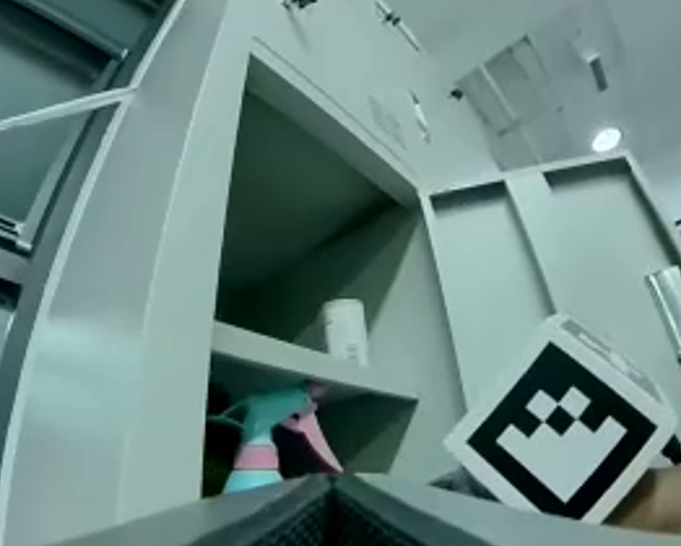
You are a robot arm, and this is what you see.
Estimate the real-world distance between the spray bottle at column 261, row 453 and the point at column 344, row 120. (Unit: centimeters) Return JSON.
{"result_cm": 30.7}
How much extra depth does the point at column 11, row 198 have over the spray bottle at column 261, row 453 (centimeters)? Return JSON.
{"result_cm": 51.4}
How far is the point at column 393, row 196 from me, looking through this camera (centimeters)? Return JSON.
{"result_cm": 44.6}
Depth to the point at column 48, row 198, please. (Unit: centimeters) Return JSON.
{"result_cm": 77.3}
